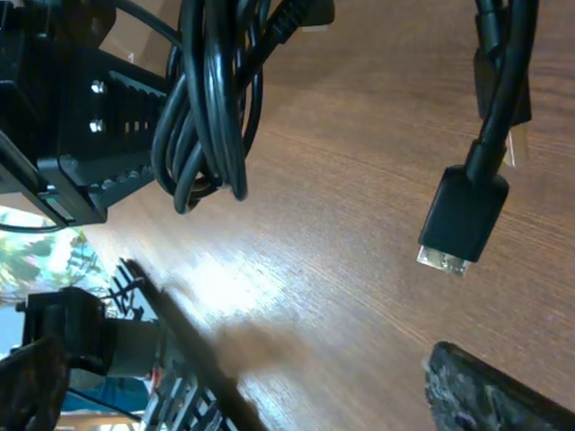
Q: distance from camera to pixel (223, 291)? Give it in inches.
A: That's 17.2 in.
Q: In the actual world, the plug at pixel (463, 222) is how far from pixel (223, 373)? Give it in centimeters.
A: Roughly 36.0 cm in a straight line.
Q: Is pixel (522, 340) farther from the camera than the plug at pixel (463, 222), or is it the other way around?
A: Pixel (522, 340) is deeper.
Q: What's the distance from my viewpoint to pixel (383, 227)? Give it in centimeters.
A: Pixel (383, 227) sits about 32.3 cm away.
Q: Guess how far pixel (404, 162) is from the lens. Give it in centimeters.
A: Around 32.7 cm.
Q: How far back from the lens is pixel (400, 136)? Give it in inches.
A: 13.2 in, roughly.
